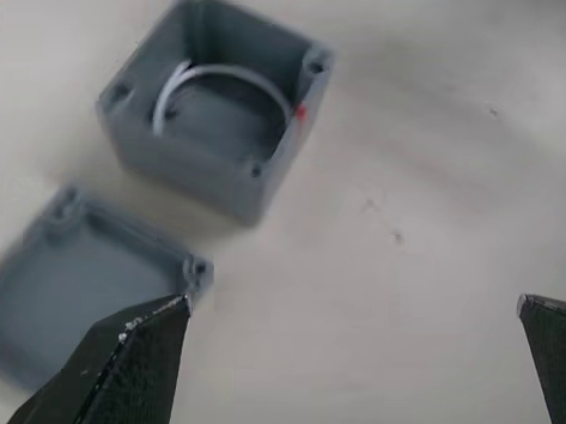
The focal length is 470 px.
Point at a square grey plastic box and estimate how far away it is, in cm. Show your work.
Position in the image: (229, 144)
Endpoints: (172, 183), (251, 13)
Size in pixels = √((251 − 172)² + (183 − 13)²) = 187 px
True size ≈ 8.1 cm
Depth = focal length × true size / size in pixels = 470 × 8.1 / 187 = 20.4 cm
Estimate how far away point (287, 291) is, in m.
0.204
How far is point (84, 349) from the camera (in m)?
0.070
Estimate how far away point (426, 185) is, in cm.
23.2
